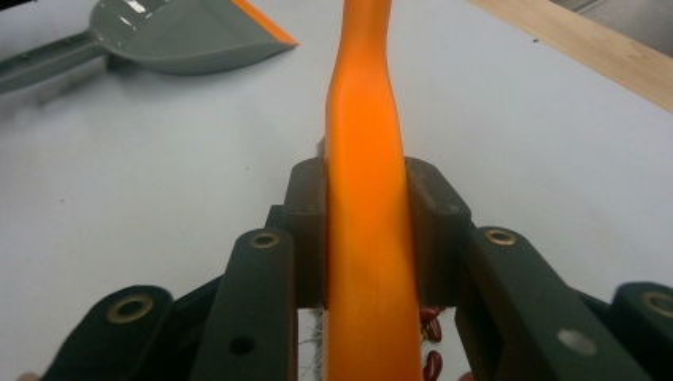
<question>Please tell me the depth of the point at (256, 283) as seen from the camera.</question>
<answer>0.062 m</answer>
<question>What's the straight distance from the point at (178, 332) over to the point at (562, 29)?</question>
<answer>0.439 m</answer>
<question>I need to know which is nearer the camera, the point at (186, 224) or the point at (465, 15).</question>
<answer>The point at (186, 224)</answer>
<question>Depth reading at the point at (178, 332)?</question>
<answer>0.063 m</answer>
<question>Is the distance from the camera to the point at (191, 70) greater than the distance to the point at (370, 111)?</question>
<answer>Yes</answer>
<question>Tell me how far into the scene the point at (562, 29) sits, measured from the camera.</question>
<answer>0.355 m</answer>
